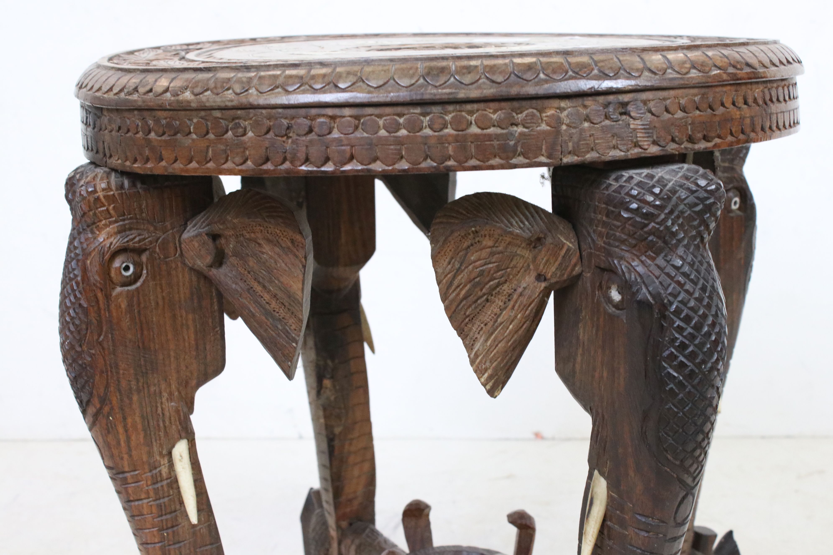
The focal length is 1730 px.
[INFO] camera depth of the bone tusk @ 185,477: 113.3 cm.
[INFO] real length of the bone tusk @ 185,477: 5.5 cm.
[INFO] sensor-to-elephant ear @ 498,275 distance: 105.7 cm.
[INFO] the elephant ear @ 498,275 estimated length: 12.2 cm.
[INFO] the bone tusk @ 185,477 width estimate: 1.1 cm.
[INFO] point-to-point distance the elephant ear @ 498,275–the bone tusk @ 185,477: 25.3 cm.
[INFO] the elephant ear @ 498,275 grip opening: 8.4 cm.
